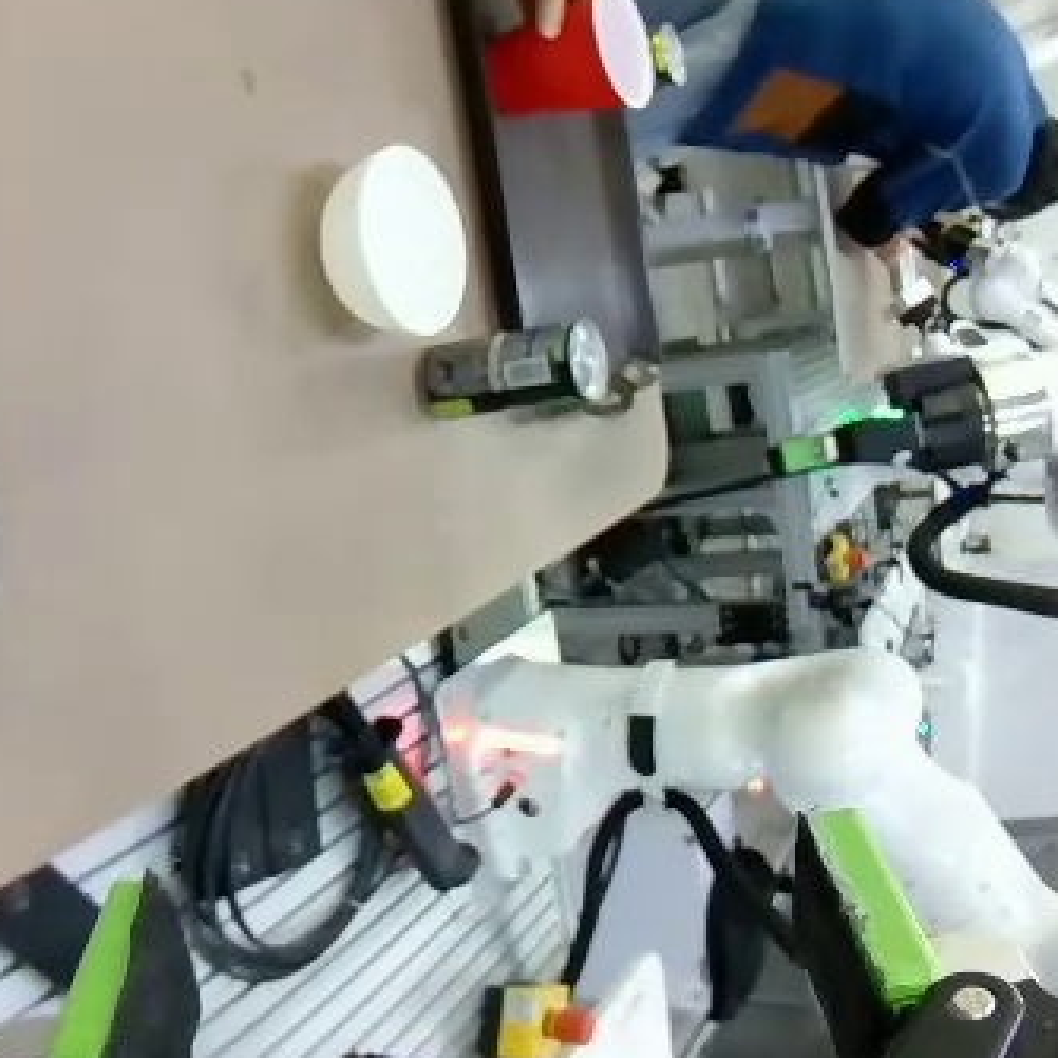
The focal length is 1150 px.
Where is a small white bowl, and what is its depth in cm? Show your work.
Position in the image: (394, 251)
Edges: (394, 147), (394, 331)
Size in the image = 331 - 147 = 184 px
Actual size ≈ 10.8 cm
Distance = focal length · actual size / size in the image = 1150 · 10.8 / 184 = 67.5 cm
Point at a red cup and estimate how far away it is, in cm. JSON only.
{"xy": [593, 64], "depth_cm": 83.0}
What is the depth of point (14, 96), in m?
0.481
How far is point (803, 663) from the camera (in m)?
0.941
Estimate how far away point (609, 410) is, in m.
0.948
